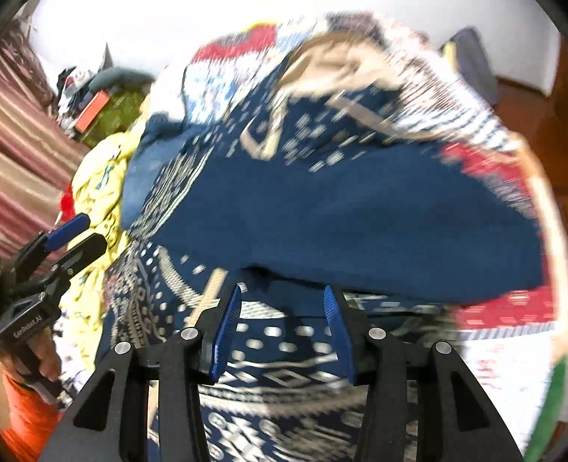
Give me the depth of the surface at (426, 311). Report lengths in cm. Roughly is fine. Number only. 14
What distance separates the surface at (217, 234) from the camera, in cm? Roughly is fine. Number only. 23
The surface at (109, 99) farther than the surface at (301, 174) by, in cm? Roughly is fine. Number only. 73
